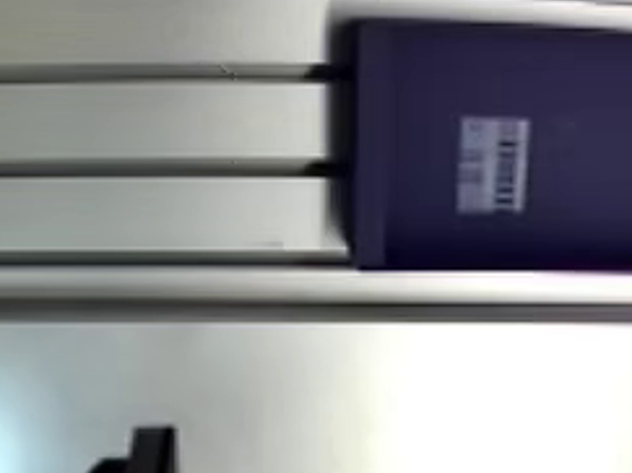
the barcode label seen at column 498, row 159 distance from viewpoint: 516 mm
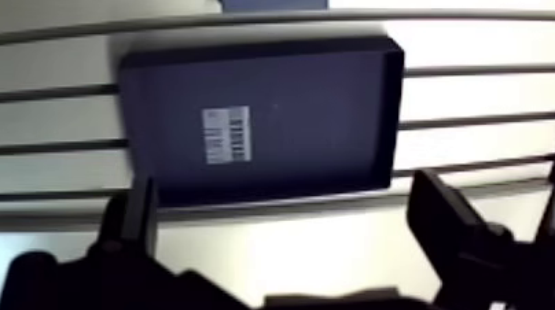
the white barcode label seen at column 225, row 135 distance from viewpoint: 420 mm
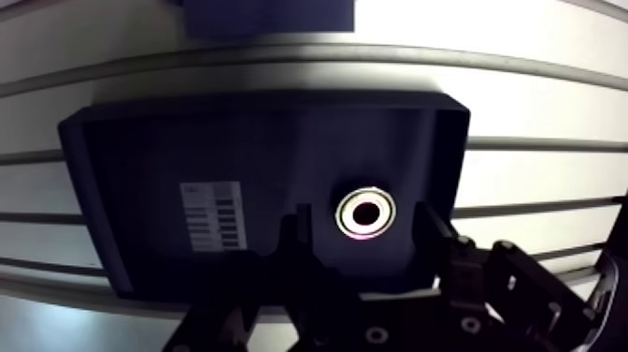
the housing seen at column 253, row 150 distance from viewpoint: 191 mm
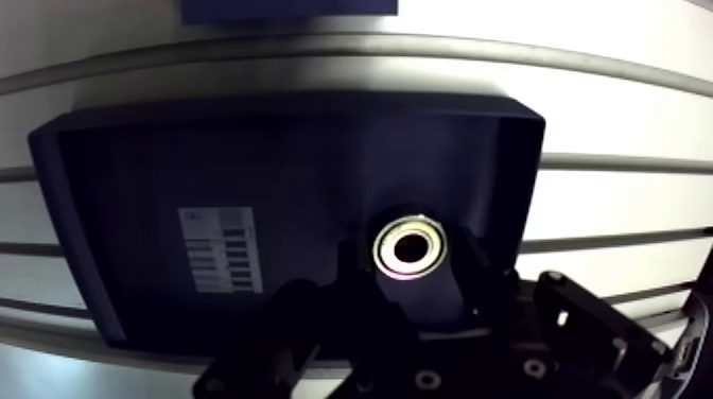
the bearing seen at column 410, row 246 distance from viewpoint: 182 mm
